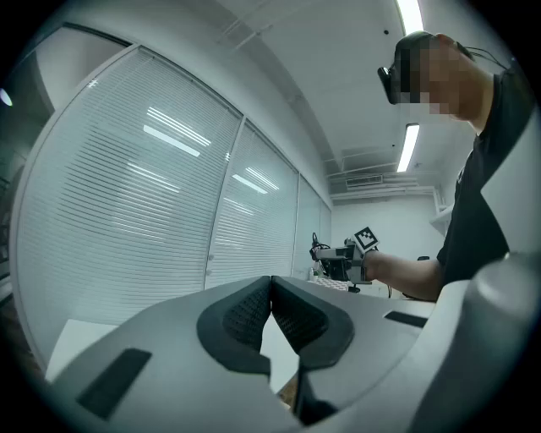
> What's the camera's distance to pixel <341, 167>? No need to be exact.
11 feet.
> Need the closer of pixel <363, 202> and pixel <184, 271> to the camera.
Pixel <184, 271>.
> how far away is pixel <325, 168> from the camera in this shot
No need to be exact.
11 feet.
> How far back from the lens is pixel <187, 254>? No need to be exact.
2 feet.
> How far from the camera would you say pixel <312, 227> is? No need to be exact.
8 feet.
